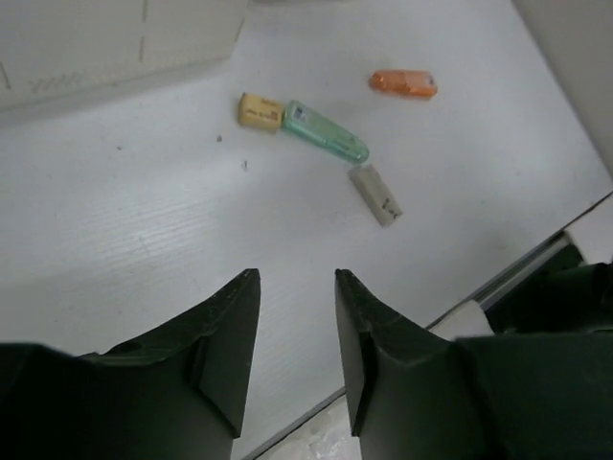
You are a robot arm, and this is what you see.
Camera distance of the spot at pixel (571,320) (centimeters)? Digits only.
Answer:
35.6
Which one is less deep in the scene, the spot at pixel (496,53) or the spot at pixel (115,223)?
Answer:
spot at pixel (115,223)
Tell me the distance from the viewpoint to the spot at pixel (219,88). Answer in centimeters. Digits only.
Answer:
30.0
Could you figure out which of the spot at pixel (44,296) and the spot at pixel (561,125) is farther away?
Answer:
spot at pixel (561,125)
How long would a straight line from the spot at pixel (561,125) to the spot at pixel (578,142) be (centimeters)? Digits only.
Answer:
3.8
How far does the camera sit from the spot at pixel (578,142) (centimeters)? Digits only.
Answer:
54.9
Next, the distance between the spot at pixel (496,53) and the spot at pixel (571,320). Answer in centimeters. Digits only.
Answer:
37.3
